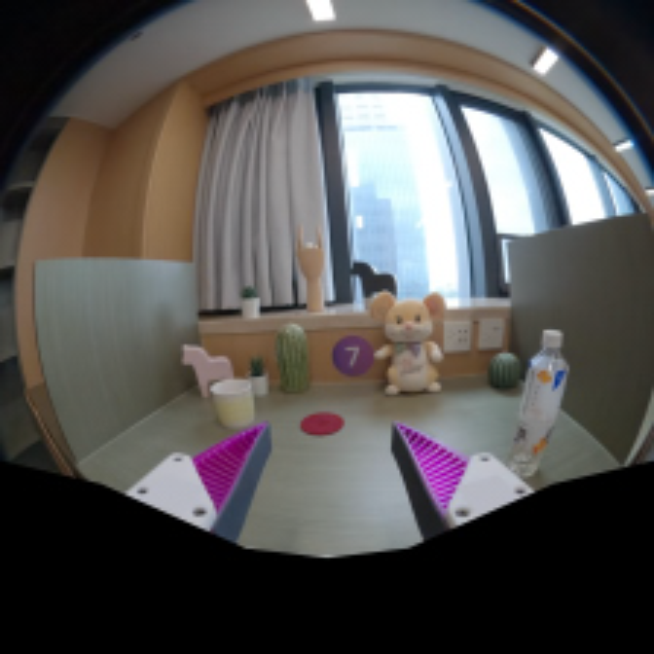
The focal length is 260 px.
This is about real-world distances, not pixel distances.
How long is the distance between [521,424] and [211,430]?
1.870 ft

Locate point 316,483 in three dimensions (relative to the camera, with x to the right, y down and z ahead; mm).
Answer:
(-16, 232, 326)

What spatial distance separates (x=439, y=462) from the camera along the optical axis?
9.5cm

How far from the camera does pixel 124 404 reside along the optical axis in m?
0.43

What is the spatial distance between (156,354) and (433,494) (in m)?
0.70

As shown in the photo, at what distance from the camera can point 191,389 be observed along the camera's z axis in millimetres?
708

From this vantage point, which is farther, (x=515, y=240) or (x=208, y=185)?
(x=208, y=185)

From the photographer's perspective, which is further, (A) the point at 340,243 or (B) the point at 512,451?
(A) the point at 340,243

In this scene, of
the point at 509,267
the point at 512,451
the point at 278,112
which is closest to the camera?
the point at 512,451

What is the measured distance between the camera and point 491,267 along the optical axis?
1071 millimetres

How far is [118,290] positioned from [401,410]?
710 millimetres

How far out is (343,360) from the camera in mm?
727

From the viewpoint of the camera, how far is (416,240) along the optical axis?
4.069 feet

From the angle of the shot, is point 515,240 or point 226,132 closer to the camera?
point 515,240

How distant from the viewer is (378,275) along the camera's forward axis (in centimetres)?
73.3

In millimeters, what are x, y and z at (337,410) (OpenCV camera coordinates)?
(22, 193, 566)

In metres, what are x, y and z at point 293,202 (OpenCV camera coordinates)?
(-0.145, -0.523, 0.991)

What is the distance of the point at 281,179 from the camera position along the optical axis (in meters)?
0.97

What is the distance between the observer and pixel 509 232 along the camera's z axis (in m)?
1.07

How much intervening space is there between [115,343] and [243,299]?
417 mm

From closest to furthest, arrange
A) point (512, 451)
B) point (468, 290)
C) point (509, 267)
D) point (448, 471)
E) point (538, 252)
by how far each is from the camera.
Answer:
point (448, 471), point (512, 451), point (538, 252), point (509, 267), point (468, 290)

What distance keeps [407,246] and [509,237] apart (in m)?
0.60

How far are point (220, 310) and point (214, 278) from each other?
158mm
